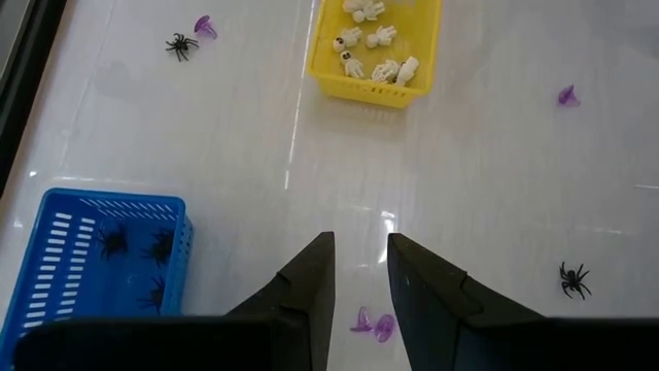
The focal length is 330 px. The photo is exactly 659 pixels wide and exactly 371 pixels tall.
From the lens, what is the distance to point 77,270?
0.288 meters

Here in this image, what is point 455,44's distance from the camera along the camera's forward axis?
14.49 inches

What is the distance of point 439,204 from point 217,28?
11.92 inches

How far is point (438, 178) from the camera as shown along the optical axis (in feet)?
1.085

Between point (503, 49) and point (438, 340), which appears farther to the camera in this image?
point (503, 49)

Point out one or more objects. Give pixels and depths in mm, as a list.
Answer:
- small purple trinket (386, 328): 297 mm

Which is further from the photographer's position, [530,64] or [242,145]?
[530,64]

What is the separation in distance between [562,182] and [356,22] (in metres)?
0.273

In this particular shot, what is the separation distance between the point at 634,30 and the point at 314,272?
504 mm

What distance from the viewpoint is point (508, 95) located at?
35.5cm

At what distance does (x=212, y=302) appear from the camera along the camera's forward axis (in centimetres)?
29.8

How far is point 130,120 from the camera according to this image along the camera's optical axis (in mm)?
337

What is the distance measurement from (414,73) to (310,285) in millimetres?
309

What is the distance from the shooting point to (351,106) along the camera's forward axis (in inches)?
13.65

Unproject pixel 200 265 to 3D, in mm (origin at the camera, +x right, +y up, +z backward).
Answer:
(-122, -70, -306)

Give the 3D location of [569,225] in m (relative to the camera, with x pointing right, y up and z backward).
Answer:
(0.232, -0.036, -0.323)

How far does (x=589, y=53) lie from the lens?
370 millimetres

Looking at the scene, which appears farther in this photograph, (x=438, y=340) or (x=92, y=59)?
(x=92, y=59)
